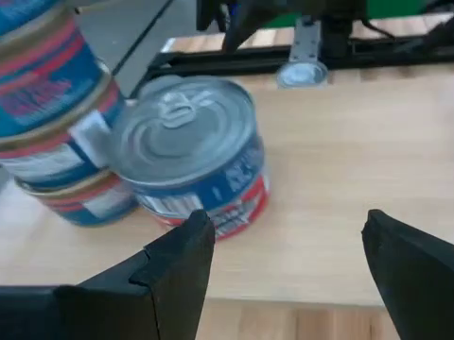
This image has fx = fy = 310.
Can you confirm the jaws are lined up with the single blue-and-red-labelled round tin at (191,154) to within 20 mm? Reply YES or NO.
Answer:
NO
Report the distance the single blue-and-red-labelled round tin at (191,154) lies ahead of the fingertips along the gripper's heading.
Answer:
5 cm
